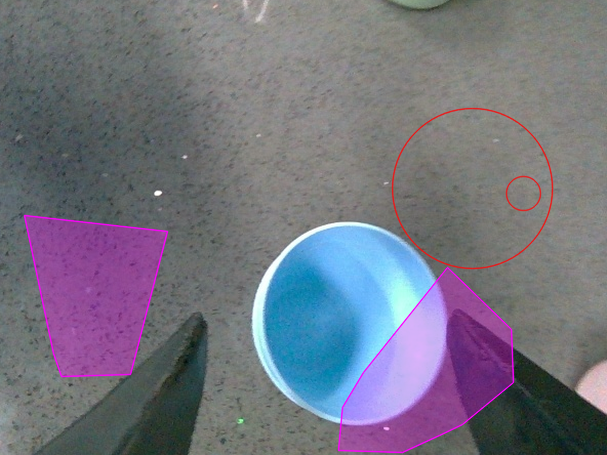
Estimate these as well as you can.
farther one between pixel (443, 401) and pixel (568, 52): pixel (568, 52)
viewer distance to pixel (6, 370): 8in
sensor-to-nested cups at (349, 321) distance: 9in
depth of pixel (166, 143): 10in
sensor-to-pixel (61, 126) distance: 9in
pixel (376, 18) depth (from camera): 13in
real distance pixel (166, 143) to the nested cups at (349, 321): 6in
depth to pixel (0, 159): 9in
